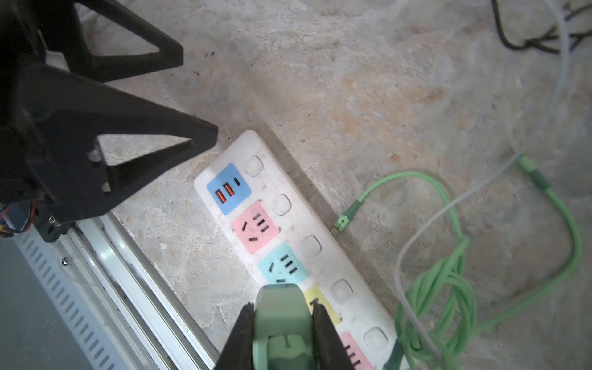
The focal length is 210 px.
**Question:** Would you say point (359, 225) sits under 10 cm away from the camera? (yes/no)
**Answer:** no

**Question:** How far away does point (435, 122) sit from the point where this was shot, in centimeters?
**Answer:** 18.7

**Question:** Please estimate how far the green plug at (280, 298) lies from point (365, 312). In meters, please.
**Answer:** 0.100

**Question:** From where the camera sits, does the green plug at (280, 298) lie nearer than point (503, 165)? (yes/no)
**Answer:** yes

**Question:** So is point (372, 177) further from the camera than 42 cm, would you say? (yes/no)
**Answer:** no

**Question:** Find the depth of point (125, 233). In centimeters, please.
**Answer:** 25.6

